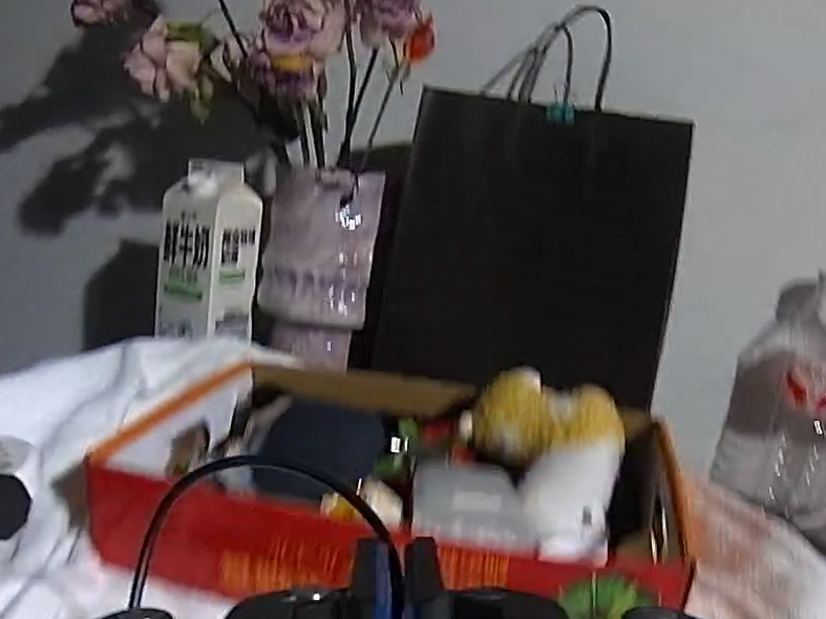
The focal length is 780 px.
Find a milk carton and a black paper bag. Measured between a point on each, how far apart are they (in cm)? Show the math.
Milk carton: at (212, 215), depth ≈ 69.6 cm
Black paper bag: at (538, 225), depth ≈ 64.4 cm
Difference in the image plane ≈ 29.0 cm
Depth difference = 69.6 - 64.4 = 5.2 cm
Total distance = √(difference in the image plane² + depth difference²) = √(29.0² + 5.2²) = 29.5 cm
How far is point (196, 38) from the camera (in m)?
0.660
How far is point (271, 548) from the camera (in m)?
0.385
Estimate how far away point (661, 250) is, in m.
0.591
